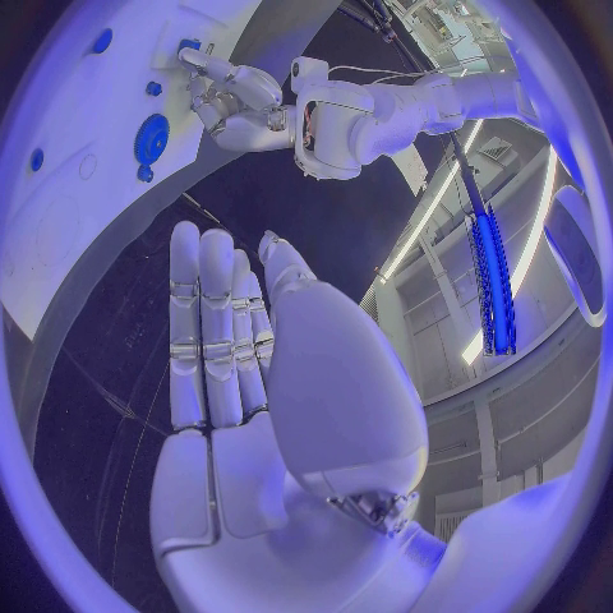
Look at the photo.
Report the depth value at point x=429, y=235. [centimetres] 255.9 cm.
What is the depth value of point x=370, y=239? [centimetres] 109.1 cm.
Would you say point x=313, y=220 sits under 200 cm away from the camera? Yes.
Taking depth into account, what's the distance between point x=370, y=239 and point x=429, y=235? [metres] 2.500 m.
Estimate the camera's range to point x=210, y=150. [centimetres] 32.3 cm.
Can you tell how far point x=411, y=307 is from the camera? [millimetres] 2610 mm.
